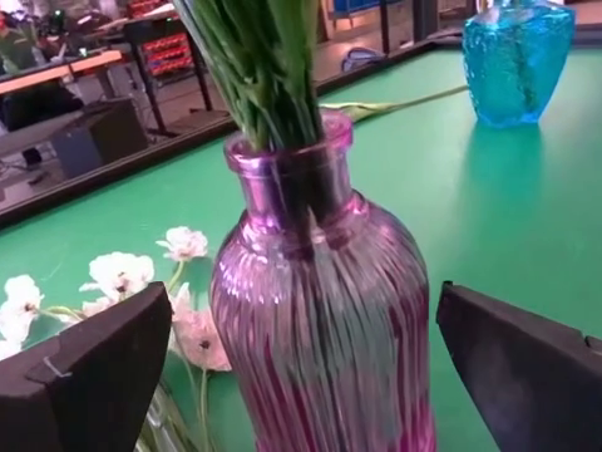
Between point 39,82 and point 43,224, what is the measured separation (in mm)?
2528

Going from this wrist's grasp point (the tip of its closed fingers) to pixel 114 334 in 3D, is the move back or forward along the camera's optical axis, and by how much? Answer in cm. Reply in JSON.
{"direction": "back", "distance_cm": 3.8}

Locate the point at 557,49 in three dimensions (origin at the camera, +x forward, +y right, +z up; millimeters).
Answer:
(353, 213, 147)

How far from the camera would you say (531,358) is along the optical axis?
3.04 inches

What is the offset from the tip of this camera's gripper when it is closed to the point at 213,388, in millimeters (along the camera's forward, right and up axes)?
(82, -44, -58)

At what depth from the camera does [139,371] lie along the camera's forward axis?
0.271ft

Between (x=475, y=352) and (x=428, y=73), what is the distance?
0.589 m

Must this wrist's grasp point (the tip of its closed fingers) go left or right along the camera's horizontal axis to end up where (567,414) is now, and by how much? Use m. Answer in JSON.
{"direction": "right", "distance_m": 0.042}

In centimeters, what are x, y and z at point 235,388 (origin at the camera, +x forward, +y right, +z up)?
(19.0, -3.2, -7.7)

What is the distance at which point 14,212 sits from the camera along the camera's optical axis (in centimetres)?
40.5

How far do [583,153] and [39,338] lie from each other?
1.347ft

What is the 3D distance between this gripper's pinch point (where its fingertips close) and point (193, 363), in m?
0.114

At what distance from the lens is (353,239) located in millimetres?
96

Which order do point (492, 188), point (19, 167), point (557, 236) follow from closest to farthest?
1. point (557, 236)
2. point (492, 188)
3. point (19, 167)

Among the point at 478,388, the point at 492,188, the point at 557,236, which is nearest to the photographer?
the point at 478,388

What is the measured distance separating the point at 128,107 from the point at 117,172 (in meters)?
2.379

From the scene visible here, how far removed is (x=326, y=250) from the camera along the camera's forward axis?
3.67 inches

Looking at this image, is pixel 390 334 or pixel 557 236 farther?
pixel 557 236

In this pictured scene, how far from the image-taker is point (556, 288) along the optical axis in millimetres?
214

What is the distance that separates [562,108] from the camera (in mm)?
413

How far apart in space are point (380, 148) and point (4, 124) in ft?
10.246

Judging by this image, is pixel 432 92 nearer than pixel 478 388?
No

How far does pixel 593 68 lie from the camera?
1.630 ft

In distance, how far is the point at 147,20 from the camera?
2.941m

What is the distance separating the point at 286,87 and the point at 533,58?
35.9cm

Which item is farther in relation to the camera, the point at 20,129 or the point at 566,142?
the point at 20,129

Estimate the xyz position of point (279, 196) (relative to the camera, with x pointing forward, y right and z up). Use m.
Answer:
(0.090, -0.005, 0.006)
